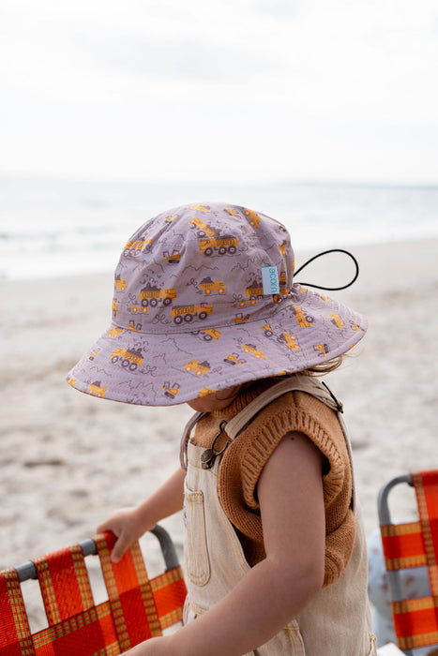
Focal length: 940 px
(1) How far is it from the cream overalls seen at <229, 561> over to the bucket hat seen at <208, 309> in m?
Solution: 0.260
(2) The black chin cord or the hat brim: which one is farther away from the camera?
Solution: black chin cord
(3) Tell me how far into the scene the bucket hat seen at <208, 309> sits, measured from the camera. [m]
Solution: 0.895
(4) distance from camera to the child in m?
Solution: 0.897
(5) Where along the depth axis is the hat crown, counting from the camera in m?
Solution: 0.886
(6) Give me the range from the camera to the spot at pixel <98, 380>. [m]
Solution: 0.917
